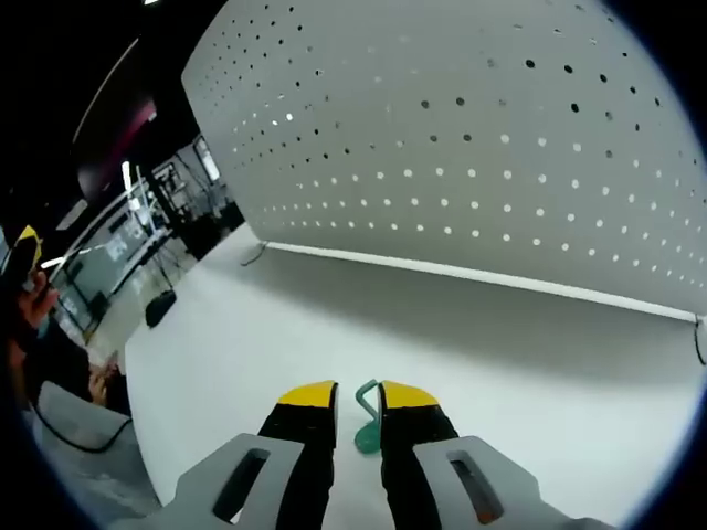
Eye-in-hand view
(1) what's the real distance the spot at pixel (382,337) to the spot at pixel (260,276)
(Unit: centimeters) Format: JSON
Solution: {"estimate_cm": 22.4}
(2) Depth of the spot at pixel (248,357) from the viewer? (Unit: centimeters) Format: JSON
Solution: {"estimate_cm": 21.4}
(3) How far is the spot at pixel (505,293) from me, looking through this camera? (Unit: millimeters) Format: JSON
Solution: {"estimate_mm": 176}
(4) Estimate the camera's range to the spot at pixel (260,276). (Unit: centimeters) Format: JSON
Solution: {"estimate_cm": 32.9}
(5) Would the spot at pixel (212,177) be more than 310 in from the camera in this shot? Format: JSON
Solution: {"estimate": false}
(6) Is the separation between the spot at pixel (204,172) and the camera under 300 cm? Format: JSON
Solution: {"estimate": false}
